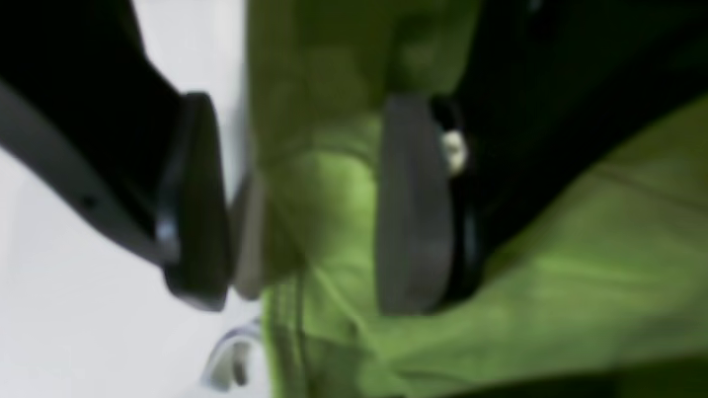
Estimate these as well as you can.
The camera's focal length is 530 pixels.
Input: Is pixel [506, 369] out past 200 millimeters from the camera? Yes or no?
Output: No
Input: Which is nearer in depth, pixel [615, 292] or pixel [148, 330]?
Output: Pixel [148, 330]
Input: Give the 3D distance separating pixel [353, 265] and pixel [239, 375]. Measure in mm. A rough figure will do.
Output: 34 millimeters
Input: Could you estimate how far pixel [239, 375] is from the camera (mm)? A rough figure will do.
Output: 107 millimeters
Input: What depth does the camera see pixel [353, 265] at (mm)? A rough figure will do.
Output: 112 millimeters
